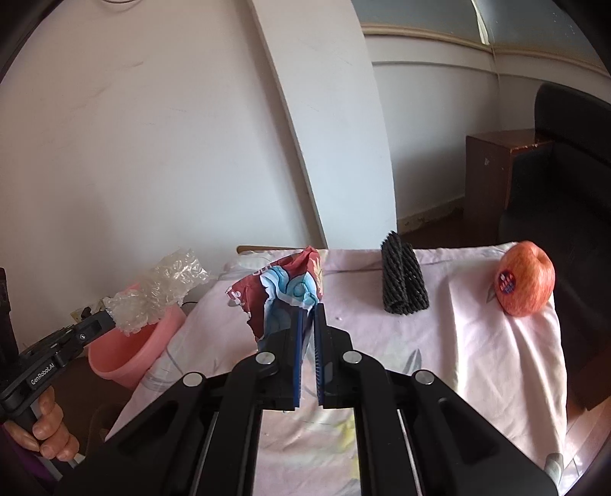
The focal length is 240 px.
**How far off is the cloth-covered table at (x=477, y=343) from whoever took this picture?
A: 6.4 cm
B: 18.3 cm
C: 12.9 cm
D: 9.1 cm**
B

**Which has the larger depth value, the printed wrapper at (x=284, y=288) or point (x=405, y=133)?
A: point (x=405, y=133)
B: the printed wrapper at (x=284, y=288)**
A

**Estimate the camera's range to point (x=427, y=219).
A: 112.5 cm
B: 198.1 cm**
A

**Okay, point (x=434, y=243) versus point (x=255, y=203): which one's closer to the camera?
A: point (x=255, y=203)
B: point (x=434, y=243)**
A

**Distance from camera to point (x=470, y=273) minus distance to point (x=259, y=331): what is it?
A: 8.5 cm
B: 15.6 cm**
A

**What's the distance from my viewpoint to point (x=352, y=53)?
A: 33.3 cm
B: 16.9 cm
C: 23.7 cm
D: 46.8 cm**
D

